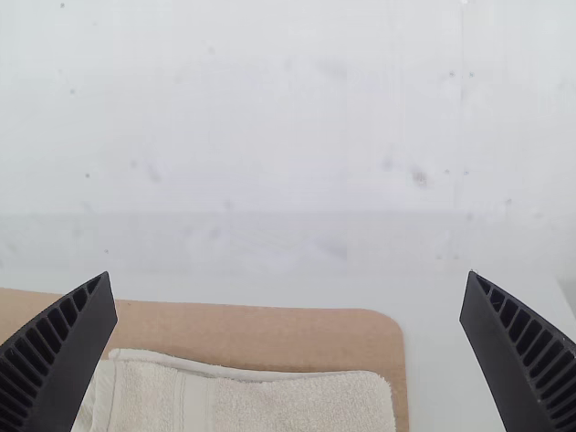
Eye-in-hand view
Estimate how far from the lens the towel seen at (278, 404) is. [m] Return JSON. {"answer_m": 0.351}
